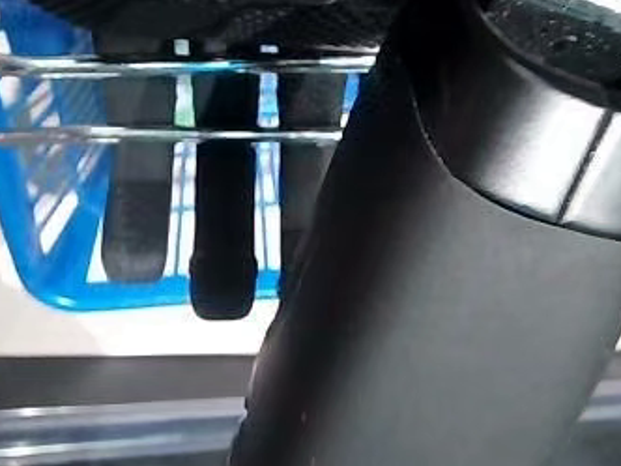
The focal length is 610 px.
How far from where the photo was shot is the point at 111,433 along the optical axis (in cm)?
60.7

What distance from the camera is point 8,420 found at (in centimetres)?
58.3

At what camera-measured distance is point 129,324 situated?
702 mm

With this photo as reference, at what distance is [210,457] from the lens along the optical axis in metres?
0.645

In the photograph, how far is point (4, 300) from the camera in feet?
2.068

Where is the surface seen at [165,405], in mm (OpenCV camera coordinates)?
(-157, 184, 655)

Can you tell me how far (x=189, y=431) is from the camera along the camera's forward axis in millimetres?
639

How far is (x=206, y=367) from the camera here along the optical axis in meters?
0.771

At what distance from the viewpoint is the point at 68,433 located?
1.943ft

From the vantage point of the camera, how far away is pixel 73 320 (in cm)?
67.2
